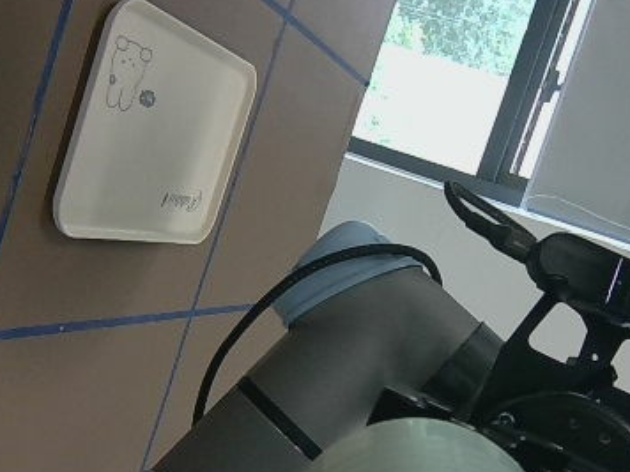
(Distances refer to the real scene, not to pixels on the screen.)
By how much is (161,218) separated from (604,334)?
0.651m

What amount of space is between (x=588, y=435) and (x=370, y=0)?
1.077m

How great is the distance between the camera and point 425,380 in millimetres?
433

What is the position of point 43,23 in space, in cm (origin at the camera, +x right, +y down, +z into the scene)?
(-20.8, -16.3, 66.0)

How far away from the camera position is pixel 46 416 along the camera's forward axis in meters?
0.841

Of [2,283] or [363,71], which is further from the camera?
[363,71]

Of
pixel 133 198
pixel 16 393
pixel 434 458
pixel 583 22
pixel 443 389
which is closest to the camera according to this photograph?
pixel 434 458

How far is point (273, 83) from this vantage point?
1068 millimetres

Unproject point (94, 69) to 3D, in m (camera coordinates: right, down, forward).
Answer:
(-0.188, -0.142, 0.731)

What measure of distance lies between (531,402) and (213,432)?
0.590ft

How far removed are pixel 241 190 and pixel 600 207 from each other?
5.298ft

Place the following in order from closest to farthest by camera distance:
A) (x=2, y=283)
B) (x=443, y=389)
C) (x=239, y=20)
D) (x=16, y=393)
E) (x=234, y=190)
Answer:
(x=443, y=389)
(x=2, y=283)
(x=16, y=393)
(x=239, y=20)
(x=234, y=190)

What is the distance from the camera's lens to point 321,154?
1.307 meters

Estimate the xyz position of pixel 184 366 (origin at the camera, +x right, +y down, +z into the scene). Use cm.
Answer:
(-17.3, 17.6, 110.4)

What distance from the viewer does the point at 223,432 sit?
0.420m

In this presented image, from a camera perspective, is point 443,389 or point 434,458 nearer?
point 434,458

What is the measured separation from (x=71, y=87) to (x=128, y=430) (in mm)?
473

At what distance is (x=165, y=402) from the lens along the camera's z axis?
1.090 meters

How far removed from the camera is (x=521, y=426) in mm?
304

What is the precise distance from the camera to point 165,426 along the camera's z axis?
1.114m

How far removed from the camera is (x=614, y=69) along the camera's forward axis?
2386mm

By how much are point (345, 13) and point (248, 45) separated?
28.4cm

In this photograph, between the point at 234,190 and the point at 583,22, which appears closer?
the point at 234,190
